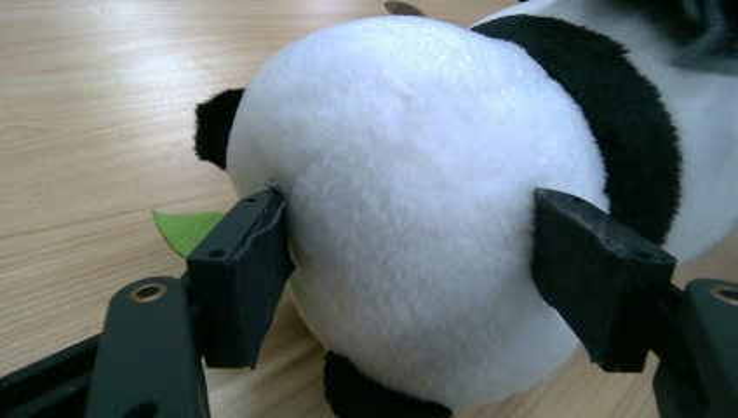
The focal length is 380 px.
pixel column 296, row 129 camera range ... 9 centimeters
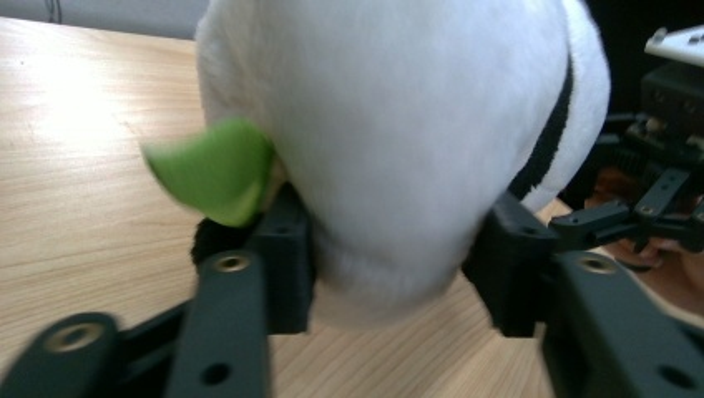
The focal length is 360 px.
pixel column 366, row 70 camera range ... 7 centimeters
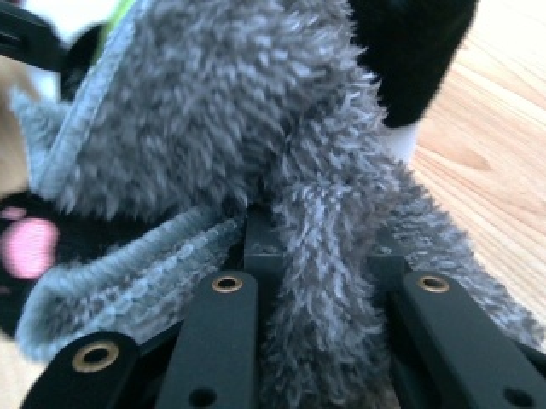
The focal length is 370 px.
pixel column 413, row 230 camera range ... 10 centimeters
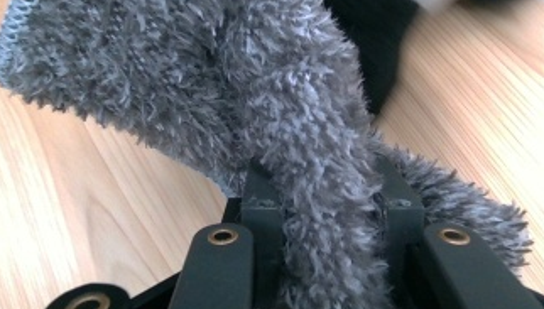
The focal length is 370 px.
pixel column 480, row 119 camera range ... 17 centimeters
